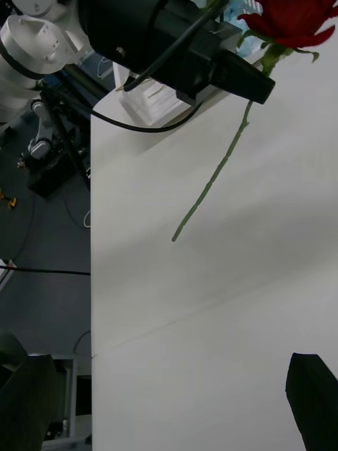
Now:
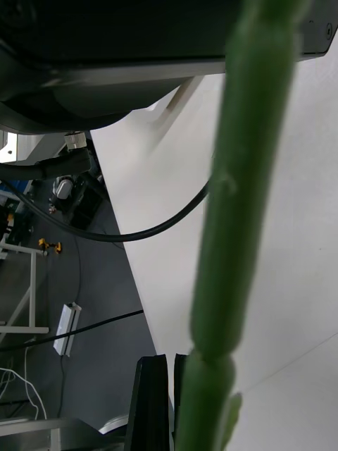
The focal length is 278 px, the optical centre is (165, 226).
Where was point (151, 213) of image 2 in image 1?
[122, 201]
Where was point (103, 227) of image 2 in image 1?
[66, 199]
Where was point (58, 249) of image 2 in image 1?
[12, 204]
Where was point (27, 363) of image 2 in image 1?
out of view
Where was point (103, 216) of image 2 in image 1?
[69, 189]
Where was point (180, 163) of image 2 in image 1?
[156, 173]
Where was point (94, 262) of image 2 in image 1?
[46, 228]
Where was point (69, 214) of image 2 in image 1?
[36, 175]
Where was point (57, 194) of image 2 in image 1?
[31, 152]
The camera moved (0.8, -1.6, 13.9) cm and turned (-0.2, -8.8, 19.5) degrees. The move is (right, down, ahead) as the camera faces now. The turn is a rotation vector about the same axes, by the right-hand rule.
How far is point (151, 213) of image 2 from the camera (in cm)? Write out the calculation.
Match in image 1: (122, 201)
Lens distortion: small
Without the rotation = (122, 201) rotated by (0.2, 8.8, -19.5) degrees = (158, 209)
Parallax in x = 158 - 151 = 7 px, too small to triangulate
Depth by eye ≈ 49.8 cm
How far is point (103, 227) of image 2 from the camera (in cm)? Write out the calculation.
Match in image 1: (66, 199)
Lens distortion: small
Without the rotation = (66, 199) rotated by (0.2, 8.8, -19.5) degrees = (108, 225)
Parallax in x = 108 - 103 = 5 px, too small to triangulate
Depth by eye ≈ 235.8 cm
